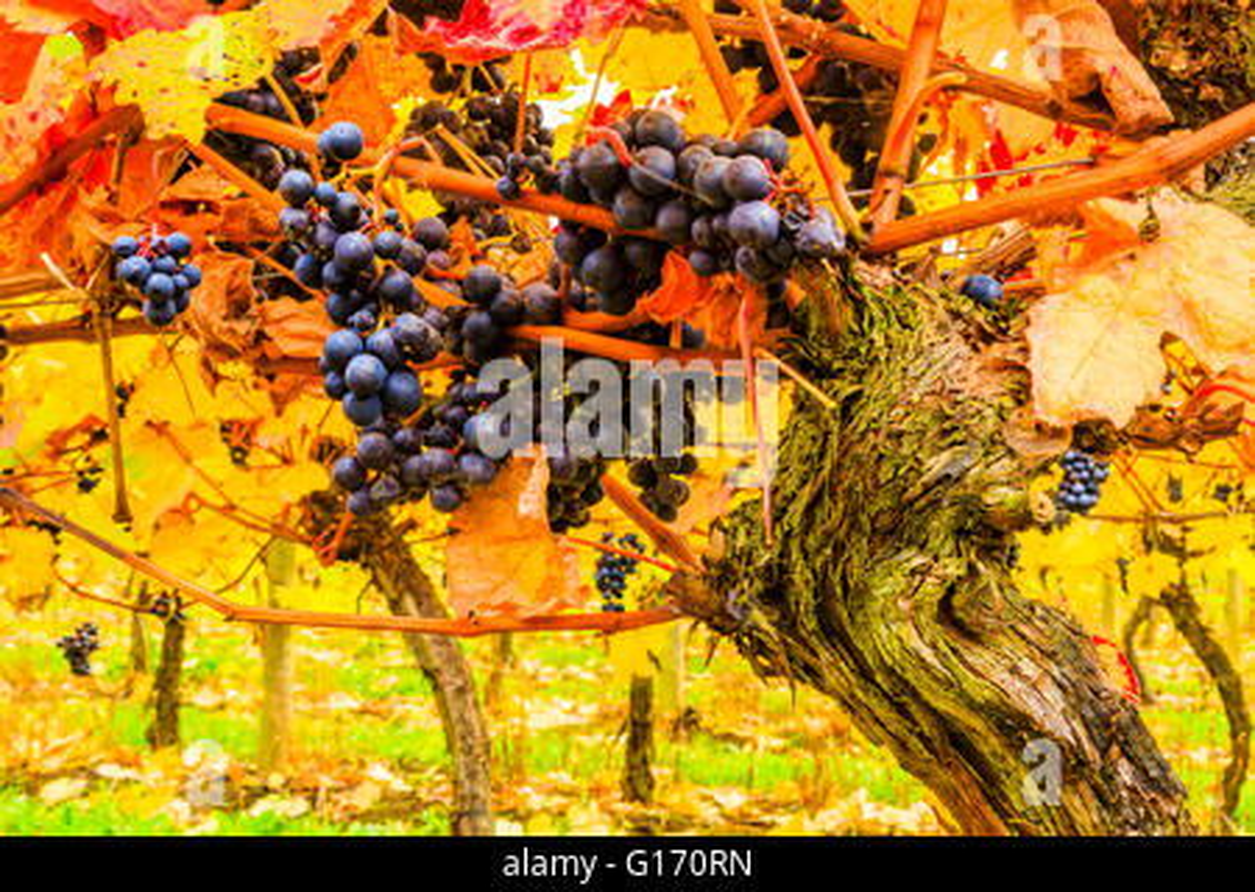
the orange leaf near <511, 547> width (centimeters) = 6.9
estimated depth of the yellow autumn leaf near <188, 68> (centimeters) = 70.8
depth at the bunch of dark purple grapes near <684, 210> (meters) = 0.643
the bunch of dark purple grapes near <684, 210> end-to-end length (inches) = 4.9
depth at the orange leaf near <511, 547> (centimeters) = 76.8
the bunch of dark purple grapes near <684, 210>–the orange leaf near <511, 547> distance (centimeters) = 22.5
